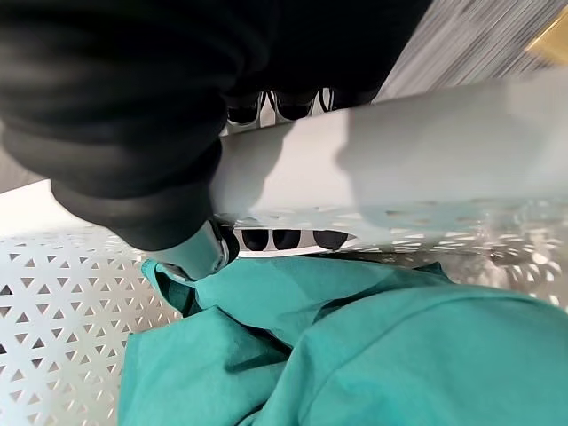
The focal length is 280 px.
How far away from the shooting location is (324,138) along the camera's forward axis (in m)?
0.07

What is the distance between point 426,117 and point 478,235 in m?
0.06

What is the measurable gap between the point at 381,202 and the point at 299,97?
0.04 meters

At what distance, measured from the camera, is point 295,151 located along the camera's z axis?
0.07 meters

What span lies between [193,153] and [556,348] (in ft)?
0.38

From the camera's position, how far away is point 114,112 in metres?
0.04

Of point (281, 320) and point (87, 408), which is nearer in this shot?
point (281, 320)

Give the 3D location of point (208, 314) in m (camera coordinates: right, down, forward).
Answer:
(-0.037, 0.052, 0.163)

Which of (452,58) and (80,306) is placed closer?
(80,306)

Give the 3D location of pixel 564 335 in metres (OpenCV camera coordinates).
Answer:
(0.091, 0.034, 0.085)

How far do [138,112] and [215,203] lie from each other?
39 millimetres

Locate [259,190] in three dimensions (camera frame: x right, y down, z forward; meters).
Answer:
(-0.003, -0.010, 0.076)

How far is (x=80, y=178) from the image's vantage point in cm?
5.0

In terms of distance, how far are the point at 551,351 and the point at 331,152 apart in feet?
0.30

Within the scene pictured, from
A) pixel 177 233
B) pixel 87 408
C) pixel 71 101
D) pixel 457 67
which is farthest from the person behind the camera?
pixel 457 67

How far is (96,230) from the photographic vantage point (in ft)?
0.38

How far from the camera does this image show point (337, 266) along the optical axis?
0.429 feet

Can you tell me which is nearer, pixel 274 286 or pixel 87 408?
pixel 274 286

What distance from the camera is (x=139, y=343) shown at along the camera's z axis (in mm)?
187

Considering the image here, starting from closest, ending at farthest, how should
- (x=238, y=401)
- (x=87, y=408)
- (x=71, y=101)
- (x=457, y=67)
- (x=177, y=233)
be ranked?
(x=71, y=101) → (x=177, y=233) → (x=238, y=401) → (x=87, y=408) → (x=457, y=67)

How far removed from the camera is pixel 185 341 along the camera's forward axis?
0.16 meters

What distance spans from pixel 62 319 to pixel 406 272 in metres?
0.20

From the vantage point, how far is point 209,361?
145mm
